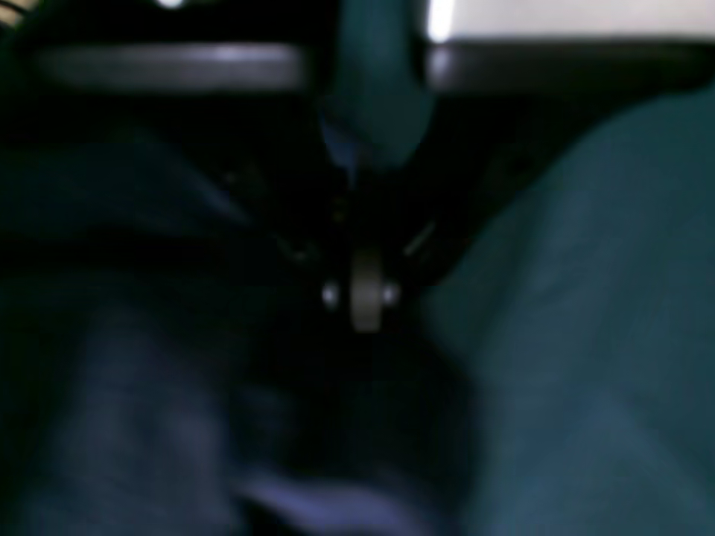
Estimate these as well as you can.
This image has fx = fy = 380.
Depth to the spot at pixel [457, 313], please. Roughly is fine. 16 centimeters, roughly.
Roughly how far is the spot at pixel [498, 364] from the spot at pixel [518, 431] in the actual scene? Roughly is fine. Roughly 3 centimeters in a straight line.
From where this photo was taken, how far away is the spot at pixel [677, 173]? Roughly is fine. Approximately 16 centimeters.
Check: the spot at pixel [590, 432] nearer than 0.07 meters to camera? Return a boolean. false
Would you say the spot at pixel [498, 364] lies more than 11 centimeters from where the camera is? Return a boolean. true
